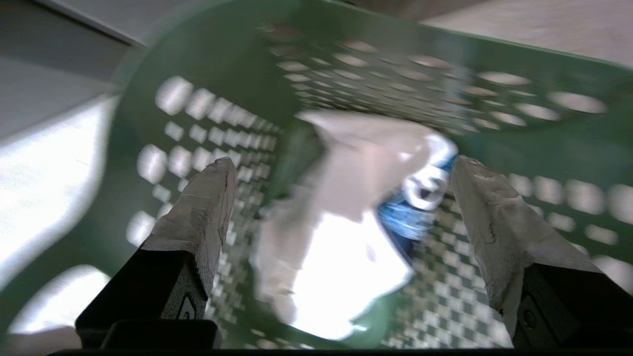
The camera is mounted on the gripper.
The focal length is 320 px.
**Could you estimate how far the spot at pixel (66, 27) is from the camera, in cm? Return JSON.**
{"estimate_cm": 31.4}

**Is the spot at pixel (42, 309) in excess of 20 centimetres from the lens? Return JSON.**
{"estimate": true}

**Does the spot at pixel (54, 134) sit beyond the 100 centimetres mark from the camera? Return JSON.**
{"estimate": false}

**Say the depth of the spot at pixel (39, 204). Answer in cm. Return JSON.**
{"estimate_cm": 50.4}

**What's the camera's distance to the spot at pixel (90, 116), in cm? Return JSON.**
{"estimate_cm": 49.6}

**From the camera, how far is the spot at pixel (28, 189), in cm? Return JSON.**
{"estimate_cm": 50.0}

**Depth reading at the spot at pixel (33, 226), in cm? Return JSON.**
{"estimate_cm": 50.7}

